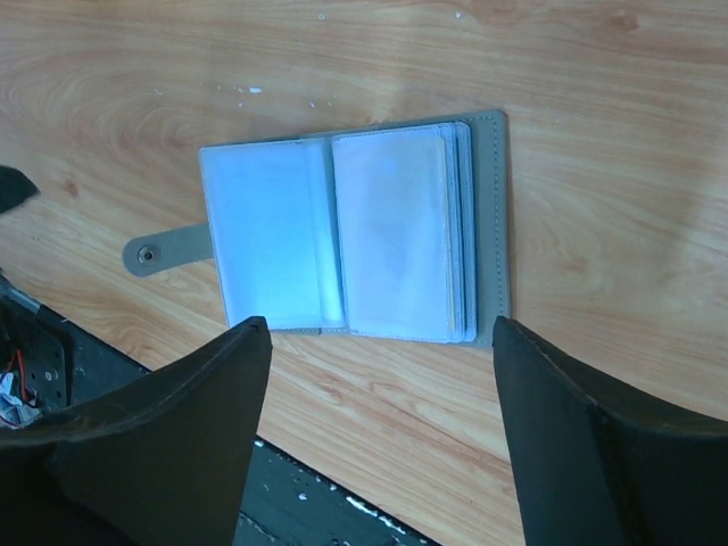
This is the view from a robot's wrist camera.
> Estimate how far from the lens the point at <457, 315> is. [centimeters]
21.0 cm from the camera.
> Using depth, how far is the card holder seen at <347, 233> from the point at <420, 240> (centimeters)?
Approximately 3.8 cm.
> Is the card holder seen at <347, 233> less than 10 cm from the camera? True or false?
false
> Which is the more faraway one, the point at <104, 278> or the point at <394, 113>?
The point at <104, 278> is farther.
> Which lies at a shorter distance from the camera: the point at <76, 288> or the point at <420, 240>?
It's the point at <420, 240>.
